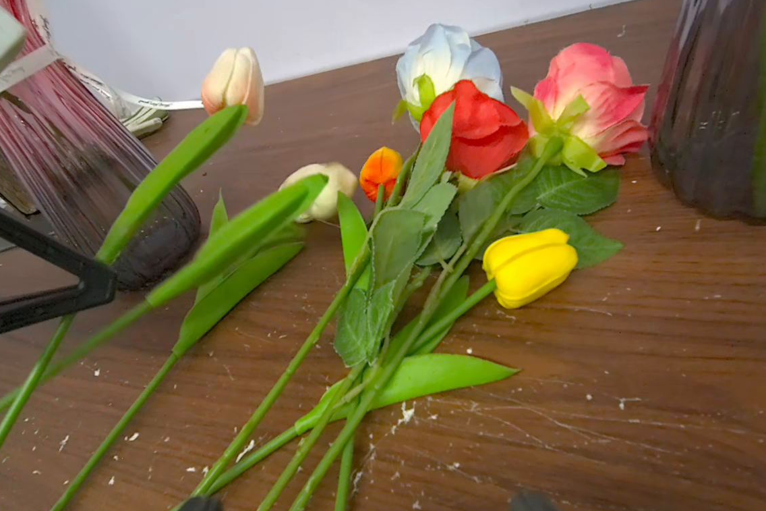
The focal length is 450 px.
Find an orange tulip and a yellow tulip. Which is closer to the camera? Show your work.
Orange tulip: pixel (381, 170), depth ≈ 32.3 cm
Yellow tulip: pixel (529, 263), depth ≈ 22.6 cm
Comparison: 22.6 < 32.3
Closer: yellow tulip
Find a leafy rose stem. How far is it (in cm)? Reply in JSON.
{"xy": [386, 370], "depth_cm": 23.0}
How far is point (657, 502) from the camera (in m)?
0.168
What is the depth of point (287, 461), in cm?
23.5
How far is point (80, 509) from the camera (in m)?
0.261
